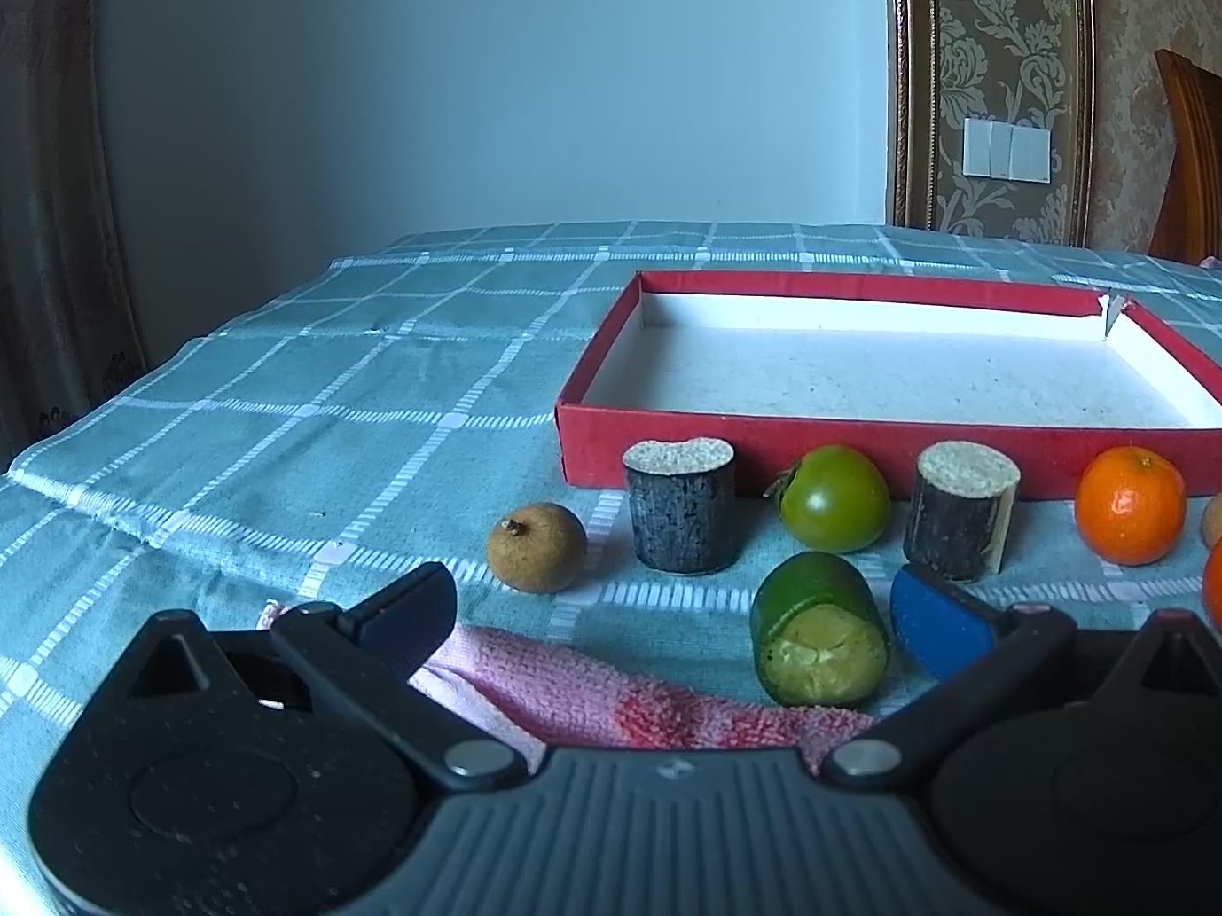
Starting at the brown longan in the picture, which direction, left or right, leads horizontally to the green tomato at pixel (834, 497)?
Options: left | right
right
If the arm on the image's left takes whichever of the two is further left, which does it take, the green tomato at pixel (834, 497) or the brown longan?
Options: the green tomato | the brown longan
the brown longan
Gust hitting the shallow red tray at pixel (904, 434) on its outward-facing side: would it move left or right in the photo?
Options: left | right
left
